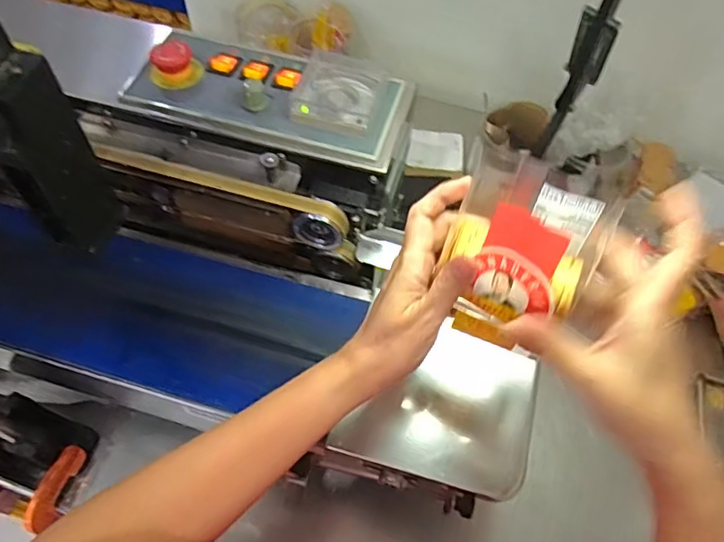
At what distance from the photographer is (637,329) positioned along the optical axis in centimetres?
29.6

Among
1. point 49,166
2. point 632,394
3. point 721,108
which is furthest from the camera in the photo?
point 721,108

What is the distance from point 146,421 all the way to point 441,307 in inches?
16.13

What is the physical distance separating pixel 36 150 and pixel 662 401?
0.400m

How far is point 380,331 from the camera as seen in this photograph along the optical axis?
1.156 ft

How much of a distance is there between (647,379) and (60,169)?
391mm

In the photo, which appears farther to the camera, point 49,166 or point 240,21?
point 240,21

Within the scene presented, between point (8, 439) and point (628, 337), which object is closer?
point (628, 337)

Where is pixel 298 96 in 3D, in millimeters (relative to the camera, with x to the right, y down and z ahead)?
(-59, -160, 501)

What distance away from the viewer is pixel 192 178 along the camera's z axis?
1.588 feet

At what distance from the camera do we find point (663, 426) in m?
0.282

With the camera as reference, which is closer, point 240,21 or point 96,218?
point 96,218

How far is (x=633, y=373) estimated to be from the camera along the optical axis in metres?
0.287

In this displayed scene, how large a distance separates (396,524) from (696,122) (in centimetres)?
73.3

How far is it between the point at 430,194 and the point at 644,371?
0.545ft

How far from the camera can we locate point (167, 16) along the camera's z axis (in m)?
1.611

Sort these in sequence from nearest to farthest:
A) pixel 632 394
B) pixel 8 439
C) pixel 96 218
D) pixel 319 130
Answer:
pixel 632 394 < pixel 96 218 < pixel 319 130 < pixel 8 439

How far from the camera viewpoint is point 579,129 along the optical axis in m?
0.708

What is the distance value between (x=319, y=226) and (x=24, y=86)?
24.3cm

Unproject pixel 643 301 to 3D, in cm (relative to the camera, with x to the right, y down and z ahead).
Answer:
(15.5, 1.7, 30.0)

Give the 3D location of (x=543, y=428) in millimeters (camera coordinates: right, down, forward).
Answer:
(201, 174, 601)

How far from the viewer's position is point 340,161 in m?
0.486

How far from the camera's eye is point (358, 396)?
0.352 metres
